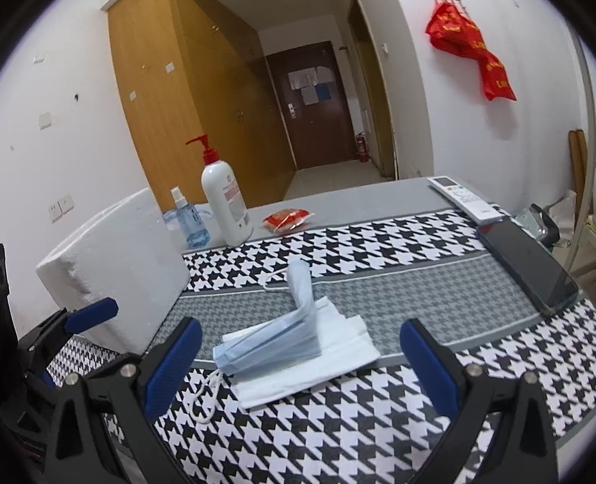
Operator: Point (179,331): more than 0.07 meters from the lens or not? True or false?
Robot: True
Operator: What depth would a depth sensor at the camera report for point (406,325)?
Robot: Approximately 0.10 meters.
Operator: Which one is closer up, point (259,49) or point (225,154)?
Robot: The closer one is point (225,154).
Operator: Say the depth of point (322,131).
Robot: That's 3.48 meters.
